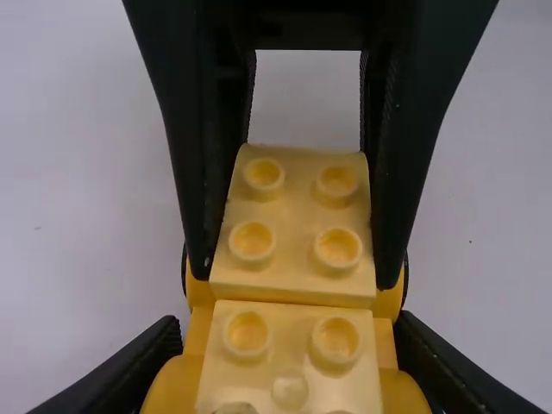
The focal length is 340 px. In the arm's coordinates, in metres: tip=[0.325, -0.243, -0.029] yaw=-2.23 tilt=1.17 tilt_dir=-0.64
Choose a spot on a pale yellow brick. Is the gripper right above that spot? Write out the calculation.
Pale yellow brick: pixel (290, 370)
Where the gripper would land: (285, 332)
Error right in the image ≈ 0.003 m
Error up in the image ≈ -0.020 m
Image right, in the arm's axes = (cos(yaw), sin(yaw)) = (cos(-2.23), sin(-2.23)) = (-0.612, -0.790)
Image up, in the arm's axes = (-sin(yaw), cos(yaw)) = (0.790, -0.612)
Move = error right × image right + error up × image up = 0.003 × (-0.612, -0.790) + (-0.020) × (0.790, -0.612) = (-0.018, 0.010) m
New position = tip + move = (0.325, -0.243) + (-0.018, 0.010) = (0.307, -0.233) m
Length of the move = √((-0.018)² + 0.010²) = 0.021 m
Lined up (within 0.02 m)? 0.021 ≥ 0.02, so no
